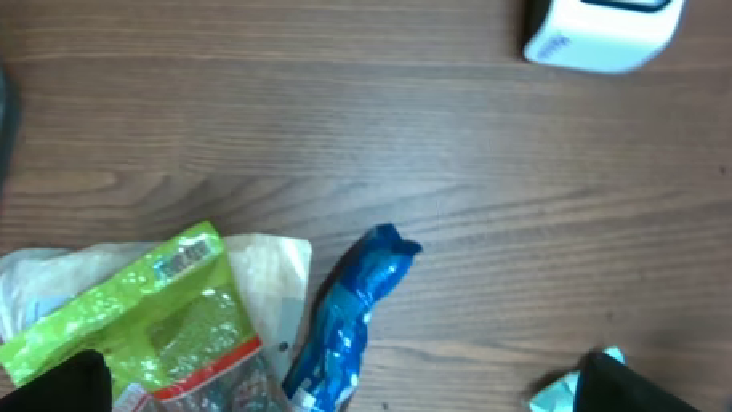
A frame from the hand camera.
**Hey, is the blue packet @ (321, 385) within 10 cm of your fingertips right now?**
No

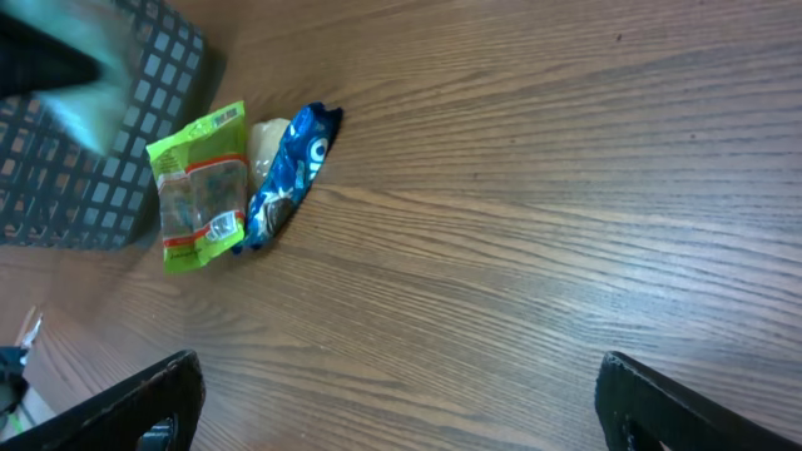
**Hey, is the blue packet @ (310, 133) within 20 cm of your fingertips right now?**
No

